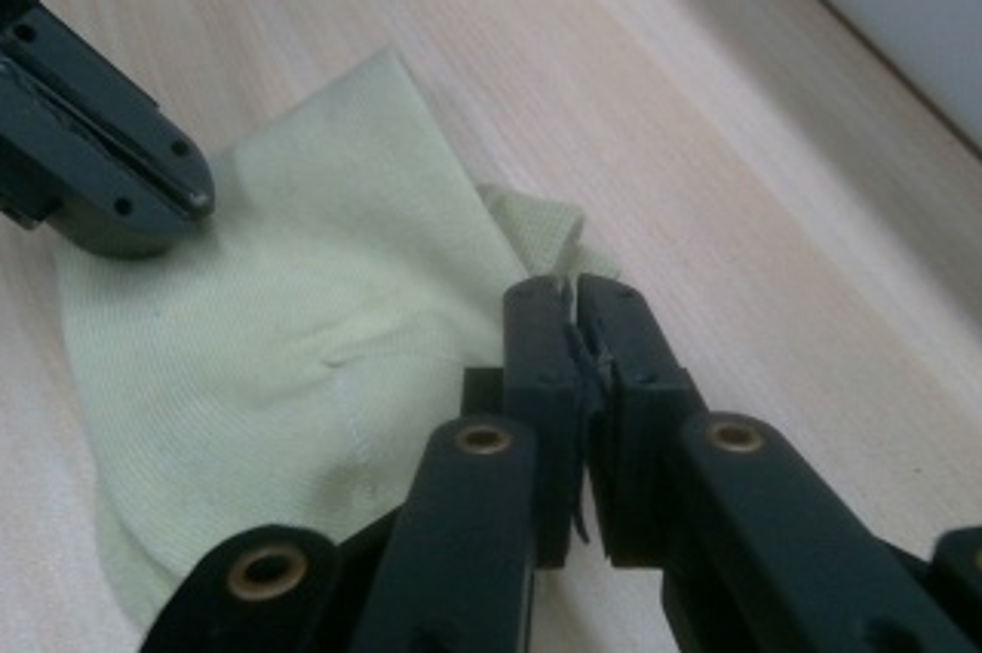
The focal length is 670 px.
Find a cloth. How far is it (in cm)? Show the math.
Position in the image: (302, 332)
Edges: (95, 455), (492, 217)
Size in the image = √((492 - 95)² + (455 - 217)²) = 463 px
Real size ≈ 7.6 cm
Distance = focal length × real size / size in the image = 670 × 7.6 / 463 = 11.0 cm
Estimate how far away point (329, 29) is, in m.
0.167
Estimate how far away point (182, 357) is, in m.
0.107
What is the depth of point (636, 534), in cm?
7.2
